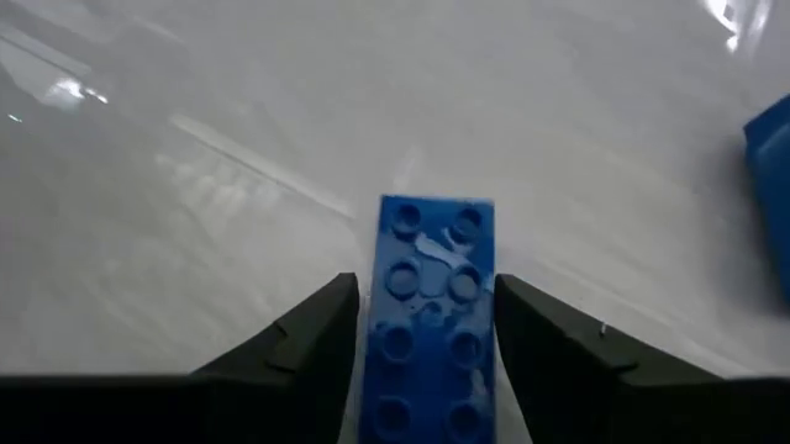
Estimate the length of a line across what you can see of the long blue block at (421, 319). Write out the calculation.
Actual size ≈ 3.2 cm
Edges: (369, 319), (493, 319)
Apparent size = 493 - 369 = 124 px
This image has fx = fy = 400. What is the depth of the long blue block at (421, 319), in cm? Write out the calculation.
Distance = focal length · actual size / apparent size = 400 · 3.2 / 124 = 10.3 cm
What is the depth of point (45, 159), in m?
0.149
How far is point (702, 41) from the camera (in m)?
0.156
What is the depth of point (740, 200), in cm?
13.3
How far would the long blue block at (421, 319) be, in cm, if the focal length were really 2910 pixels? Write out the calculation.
Distance = focal length · actual size / apparent size = 2910 · 3.2 / 124 = 75.1 cm
